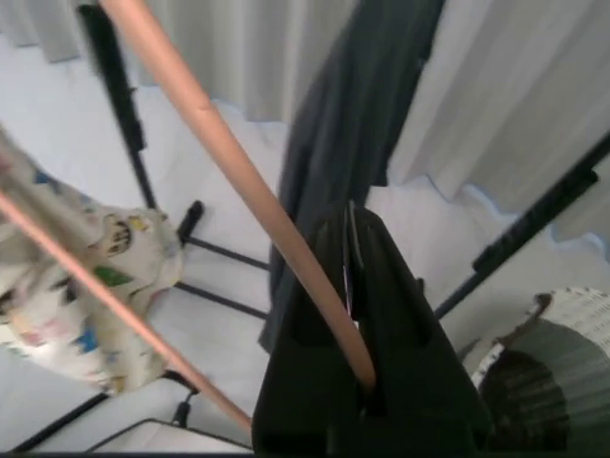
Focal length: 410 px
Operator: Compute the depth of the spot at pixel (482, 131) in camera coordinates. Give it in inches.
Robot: About 47.8 in.
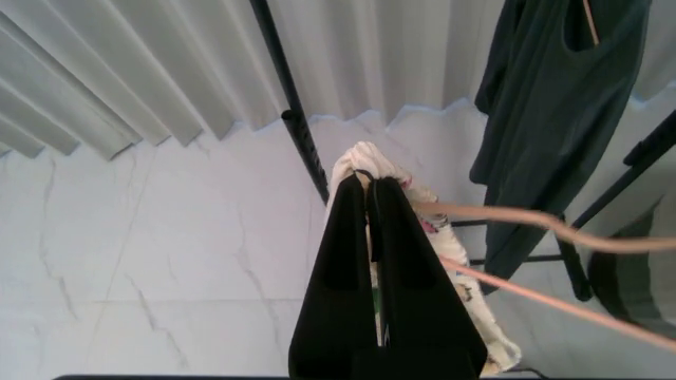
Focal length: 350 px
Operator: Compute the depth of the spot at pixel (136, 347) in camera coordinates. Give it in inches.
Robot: About 47.7 in.
